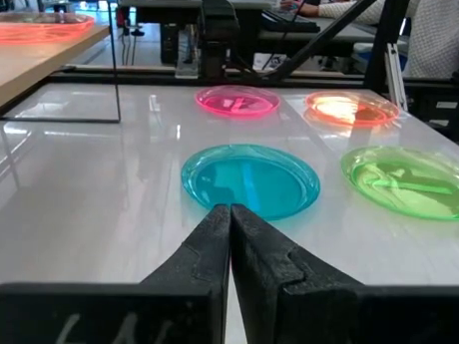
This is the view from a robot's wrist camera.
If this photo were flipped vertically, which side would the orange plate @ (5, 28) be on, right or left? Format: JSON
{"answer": "left"}
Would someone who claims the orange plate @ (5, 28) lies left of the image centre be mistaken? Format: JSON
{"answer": "no"}
